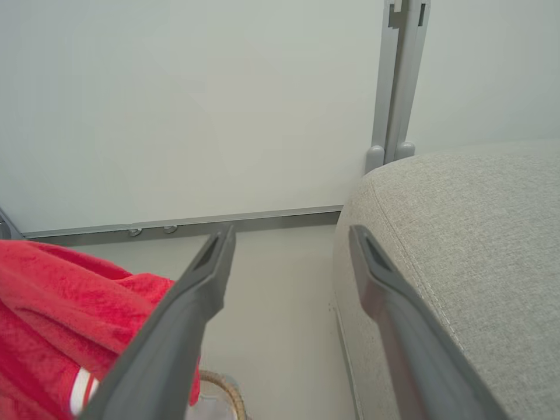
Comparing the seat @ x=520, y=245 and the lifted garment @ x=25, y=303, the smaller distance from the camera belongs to the lifted garment.
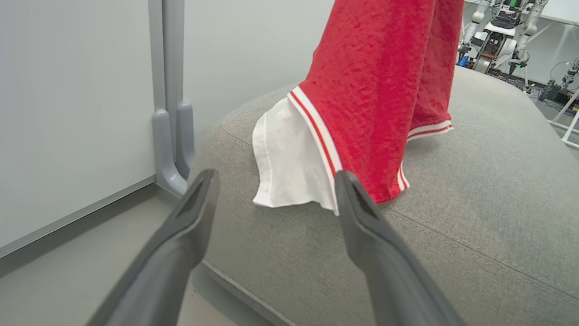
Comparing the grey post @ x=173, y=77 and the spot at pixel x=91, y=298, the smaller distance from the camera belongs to the spot at pixel x=91, y=298.
